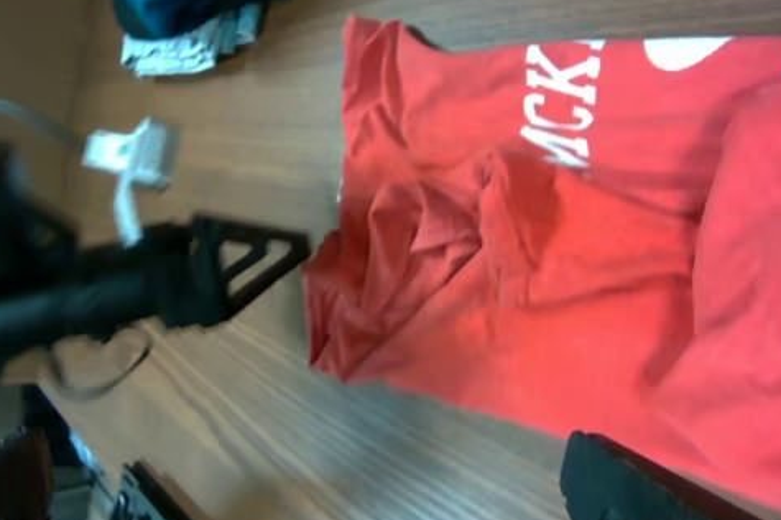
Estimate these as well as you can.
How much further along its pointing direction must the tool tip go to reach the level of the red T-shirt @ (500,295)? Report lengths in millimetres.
186mm.

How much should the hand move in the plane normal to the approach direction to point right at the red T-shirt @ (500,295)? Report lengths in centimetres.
Right: 9.8cm, then down: 6.7cm.

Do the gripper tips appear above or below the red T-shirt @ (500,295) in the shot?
Below.

